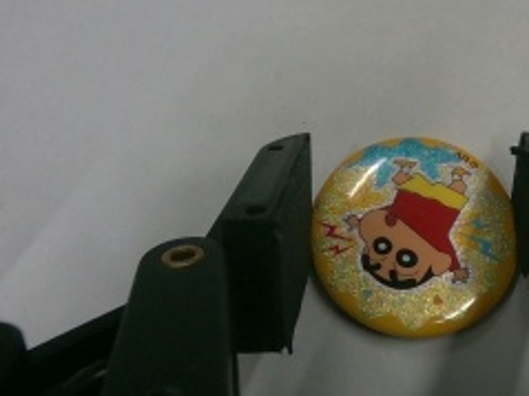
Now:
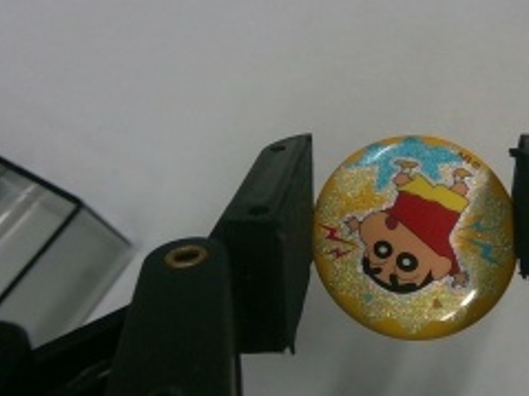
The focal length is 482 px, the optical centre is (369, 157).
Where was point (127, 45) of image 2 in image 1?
out of view
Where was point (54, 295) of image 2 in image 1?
out of view
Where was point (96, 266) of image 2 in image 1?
out of view
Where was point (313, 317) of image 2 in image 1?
hidden
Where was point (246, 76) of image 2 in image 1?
out of view
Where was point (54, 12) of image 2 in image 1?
out of view
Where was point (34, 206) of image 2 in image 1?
out of view
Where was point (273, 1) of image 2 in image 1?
out of view
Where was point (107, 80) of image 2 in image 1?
out of view
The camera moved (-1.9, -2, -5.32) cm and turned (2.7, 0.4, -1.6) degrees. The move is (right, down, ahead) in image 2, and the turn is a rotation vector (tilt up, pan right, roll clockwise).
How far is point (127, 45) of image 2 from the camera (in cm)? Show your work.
In image 1: out of view, so can't triangulate
Depth ≈ 21.2 cm
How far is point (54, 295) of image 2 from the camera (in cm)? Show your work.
In image 1: out of view, so can't triangulate
Depth ≈ 15.2 cm
